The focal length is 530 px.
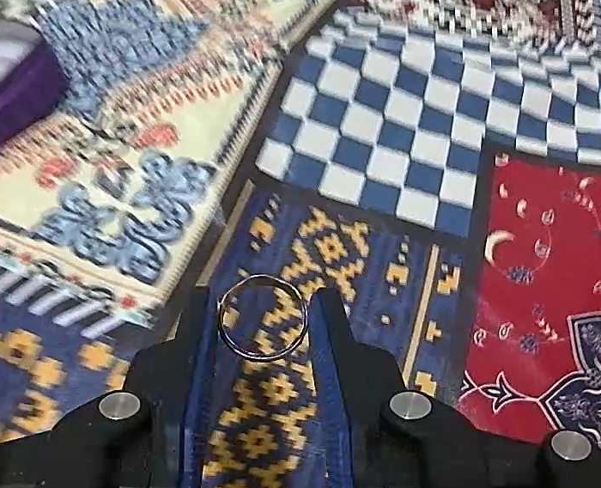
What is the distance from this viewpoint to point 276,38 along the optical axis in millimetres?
216

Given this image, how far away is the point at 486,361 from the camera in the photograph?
164 mm

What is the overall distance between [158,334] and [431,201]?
11.1cm

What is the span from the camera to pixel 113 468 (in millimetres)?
69

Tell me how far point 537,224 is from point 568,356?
5.4cm

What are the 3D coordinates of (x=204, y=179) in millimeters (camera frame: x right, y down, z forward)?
(-34, -23, 185)

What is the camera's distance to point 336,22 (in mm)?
258

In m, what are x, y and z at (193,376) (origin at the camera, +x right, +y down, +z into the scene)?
(-0.018, 0.023, 0.090)

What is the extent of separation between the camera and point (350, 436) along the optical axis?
79 millimetres

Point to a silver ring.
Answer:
[261, 318]

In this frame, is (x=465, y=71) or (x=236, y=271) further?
(x=465, y=71)

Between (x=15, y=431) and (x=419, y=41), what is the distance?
242mm

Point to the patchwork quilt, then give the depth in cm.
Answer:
[444,123], 21.6 cm

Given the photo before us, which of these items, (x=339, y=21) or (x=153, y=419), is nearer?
(x=153, y=419)

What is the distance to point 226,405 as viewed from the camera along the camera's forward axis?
0.150 metres

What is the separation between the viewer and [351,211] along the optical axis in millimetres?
194

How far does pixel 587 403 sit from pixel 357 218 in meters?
0.107

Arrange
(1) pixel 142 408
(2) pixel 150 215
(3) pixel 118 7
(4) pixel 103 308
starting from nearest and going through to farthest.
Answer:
1. (1) pixel 142 408
2. (4) pixel 103 308
3. (2) pixel 150 215
4. (3) pixel 118 7

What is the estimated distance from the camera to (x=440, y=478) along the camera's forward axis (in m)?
0.067
